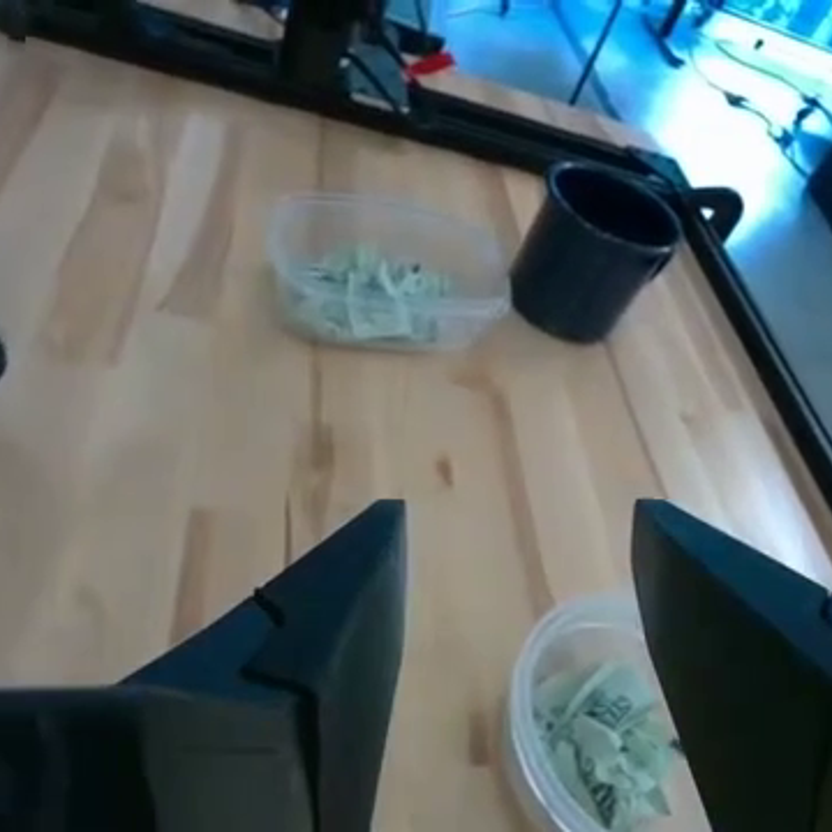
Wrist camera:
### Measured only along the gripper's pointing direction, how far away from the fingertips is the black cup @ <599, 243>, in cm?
38.2 cm

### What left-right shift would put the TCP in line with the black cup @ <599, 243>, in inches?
Right 2.9 in

